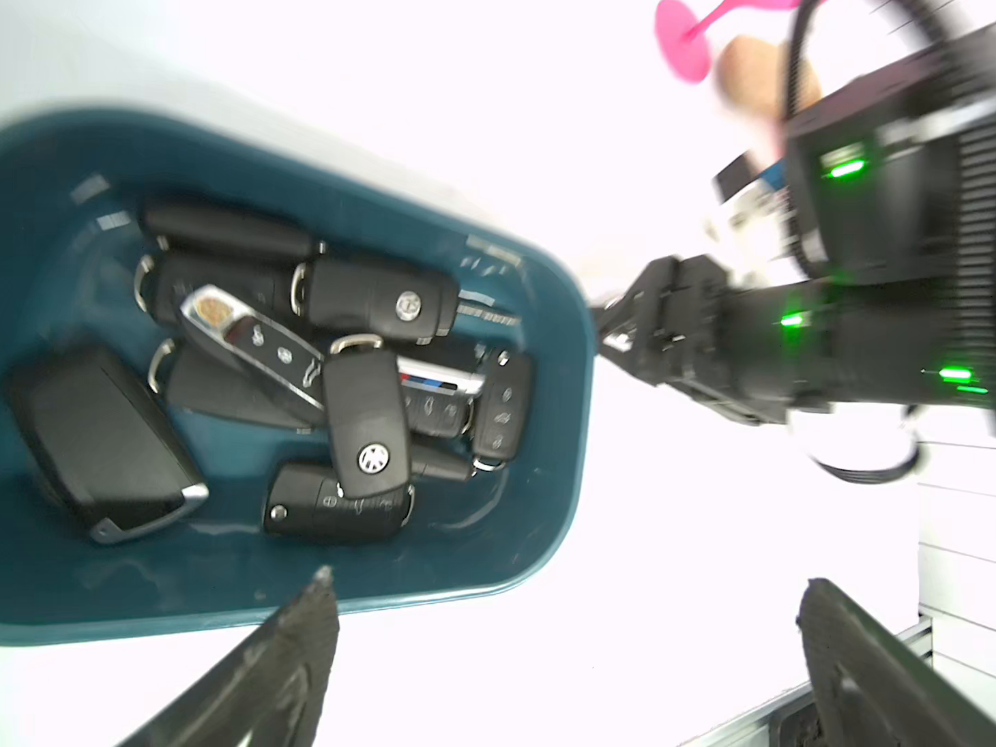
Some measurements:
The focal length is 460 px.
Q1. What's the overall length of the black car key at pixel x=361, y=376? Give it in cm. No need to be exact. Number only.
A1. 7

